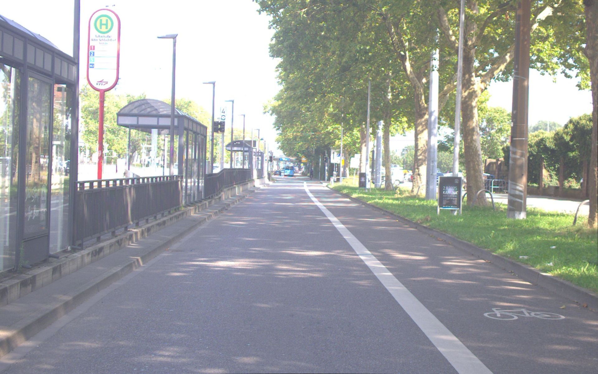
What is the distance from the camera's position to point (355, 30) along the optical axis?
134 feet

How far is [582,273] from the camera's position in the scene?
13.3 m

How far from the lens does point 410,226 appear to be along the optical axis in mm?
27672

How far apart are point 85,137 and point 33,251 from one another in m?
3.62

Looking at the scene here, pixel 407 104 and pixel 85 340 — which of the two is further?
pixel 407 104

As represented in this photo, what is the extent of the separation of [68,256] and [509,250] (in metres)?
7.23

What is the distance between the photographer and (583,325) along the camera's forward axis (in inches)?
408

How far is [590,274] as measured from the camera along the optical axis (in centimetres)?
1332

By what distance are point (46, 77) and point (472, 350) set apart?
5846mm

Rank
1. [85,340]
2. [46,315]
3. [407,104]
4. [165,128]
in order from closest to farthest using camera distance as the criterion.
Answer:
[85,340], [46,315], [165,128], [407,104]

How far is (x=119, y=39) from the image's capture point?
1801 cm

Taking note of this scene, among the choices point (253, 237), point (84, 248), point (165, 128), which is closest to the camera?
point (84, 248)

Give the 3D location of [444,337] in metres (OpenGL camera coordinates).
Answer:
(1.32, -1.37, -9.52)

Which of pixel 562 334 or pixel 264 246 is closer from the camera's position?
pixel 562 334

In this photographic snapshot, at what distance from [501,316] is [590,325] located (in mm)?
933

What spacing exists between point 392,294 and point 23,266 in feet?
13.9

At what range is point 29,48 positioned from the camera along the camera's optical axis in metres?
11.2

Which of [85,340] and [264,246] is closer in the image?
[85,340]

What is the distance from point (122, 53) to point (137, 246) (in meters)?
3.25

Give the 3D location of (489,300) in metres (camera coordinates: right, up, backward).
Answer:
(2.23, -1.35, -12.37)

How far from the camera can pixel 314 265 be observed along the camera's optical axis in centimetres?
1683

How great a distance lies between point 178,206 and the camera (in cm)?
2584

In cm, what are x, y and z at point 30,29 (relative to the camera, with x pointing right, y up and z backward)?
(-317, 182, -1274)
